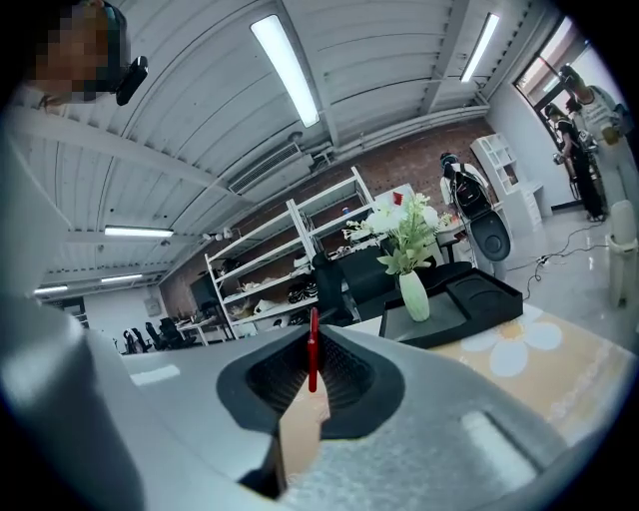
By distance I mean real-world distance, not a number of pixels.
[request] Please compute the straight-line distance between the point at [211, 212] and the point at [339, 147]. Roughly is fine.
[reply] ~2.9 meters
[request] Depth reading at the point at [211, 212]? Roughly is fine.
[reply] ~2.8 meters
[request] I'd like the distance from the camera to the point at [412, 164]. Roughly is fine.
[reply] ~2.1 meters
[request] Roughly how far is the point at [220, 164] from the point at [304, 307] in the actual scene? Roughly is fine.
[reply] ~2.5 meters
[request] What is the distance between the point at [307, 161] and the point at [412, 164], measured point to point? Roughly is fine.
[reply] ~1.8 meters
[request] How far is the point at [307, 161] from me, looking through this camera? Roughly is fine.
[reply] ~2.2 meters
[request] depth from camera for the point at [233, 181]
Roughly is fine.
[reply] ~2.2 meters
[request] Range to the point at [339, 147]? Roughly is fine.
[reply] ~2.2 meters
